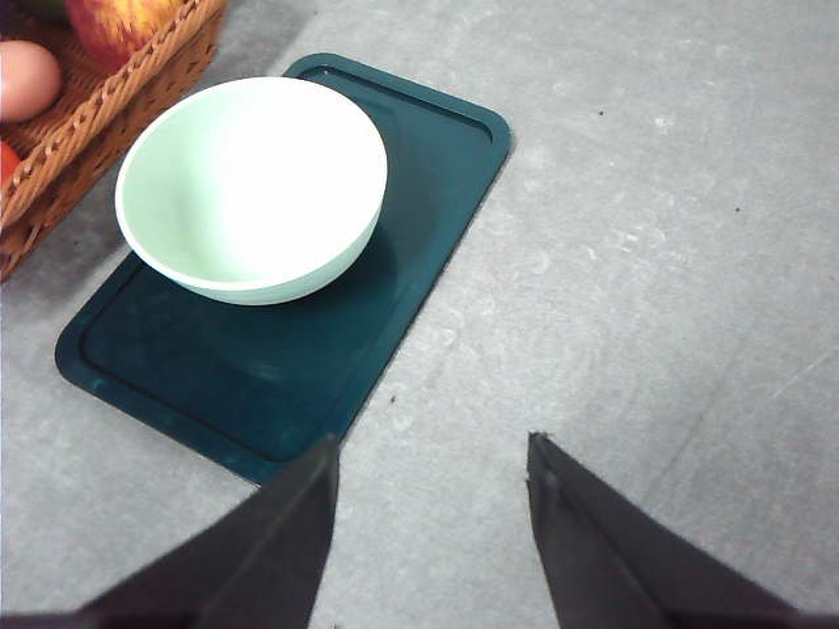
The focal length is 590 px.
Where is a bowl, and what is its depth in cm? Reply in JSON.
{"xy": [252, 189], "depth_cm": 34.5}
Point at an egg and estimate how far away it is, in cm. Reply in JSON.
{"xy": [30, 72], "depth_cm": 36.0}
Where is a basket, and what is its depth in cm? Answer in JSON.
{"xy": [102, 110], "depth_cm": 32.2}
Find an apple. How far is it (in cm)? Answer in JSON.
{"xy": [112, 29], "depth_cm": 35.2}
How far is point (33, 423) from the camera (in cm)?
30.6
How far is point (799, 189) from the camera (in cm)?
37.0
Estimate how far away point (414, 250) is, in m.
0.348
